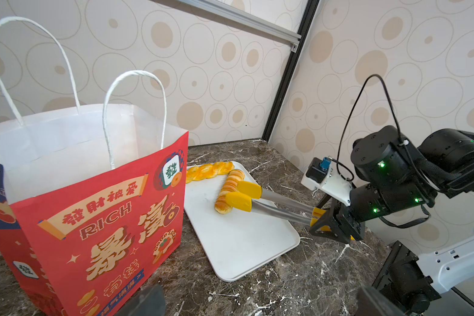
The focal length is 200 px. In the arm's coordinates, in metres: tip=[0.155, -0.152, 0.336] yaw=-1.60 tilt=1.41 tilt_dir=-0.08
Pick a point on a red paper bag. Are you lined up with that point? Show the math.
Red paper bag: at (98, 204)
Going straight down, the gripper lands: below the image
Offset right in the image: about -0.149 m
Offset up in the image: about 0.114 m
Image right, in the arm's axes = (cos(yaw), sin(yaw)) = (cos(-1.60), sin(-1.60)) = (-0.029, -1.000)
Image up, in the arm's axes = (-sin(yaw), cos(yaw)) = (1.000, -0.029)
Move = offset right * image right + offset up * image up = -0.149 * (-0.029, -1.000) + 0.114 * (1.000, -0.029) = (0.118, 0.146) m
New position = tip + move = (0.155, -0.152) + (0.118, 0.146) = (0.273, -0.006) m
Distance to move = sqrt(0.118^2 + 0.146^2) = 0.188 m
Lined up (within 0.02 m)? 0.188 >= 0.02, so no
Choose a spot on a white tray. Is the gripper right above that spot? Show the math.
White tray: at (248, 245)
Going straight down, the gripper lands: below the image
Offset right in the image: about 0.074 m
Offset up in the image: about 0.284 m
Image right, in the arm's axes = (cos(yaw), sin(yaw)) = (cos(-1.60), sin(-1.60)) = (-0.029, -1.000)
Image up, in the arm's axes = (-sin(yaw), cos(yaw)) = (1.000, -0.029)
Move = offset right * image right + offset up * image up = 0.074 * (-0.029, -1.000) + 0.284 * (1.000, -0.029) = (0.282, -0.082) m
New position = tip + move = (0.155, -0.152) + (0.282, -0.082) = (0.437, -0.234) m
Distance to move = sqrt(0.282^2 + (-0.082)^2) = 0.294 m
Lined up (within 0.02 m)? 0.294 >= 0.02, so no
